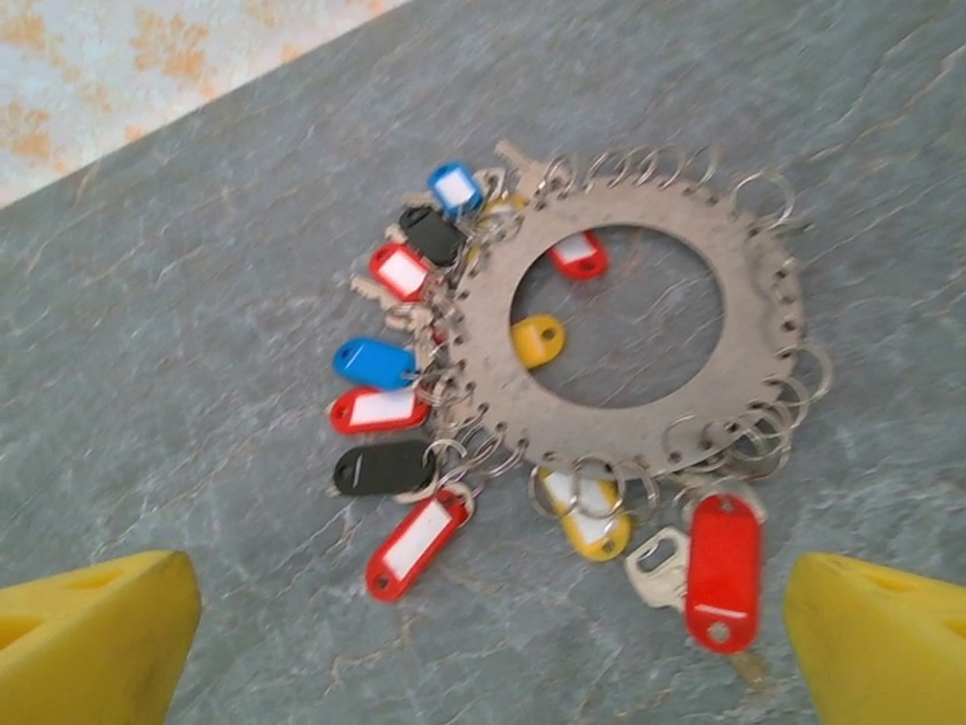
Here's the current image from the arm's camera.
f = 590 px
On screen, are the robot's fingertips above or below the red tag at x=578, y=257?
below
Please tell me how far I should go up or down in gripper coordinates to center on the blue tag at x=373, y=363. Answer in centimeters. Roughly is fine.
5 centimeters down
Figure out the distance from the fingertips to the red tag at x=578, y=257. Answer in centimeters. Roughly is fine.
19 centimeters
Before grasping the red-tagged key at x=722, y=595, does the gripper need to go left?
no
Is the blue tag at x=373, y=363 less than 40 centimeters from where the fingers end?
yes
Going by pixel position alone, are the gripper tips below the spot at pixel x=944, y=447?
yes
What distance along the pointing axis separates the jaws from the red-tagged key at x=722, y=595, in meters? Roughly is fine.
0.06 meters
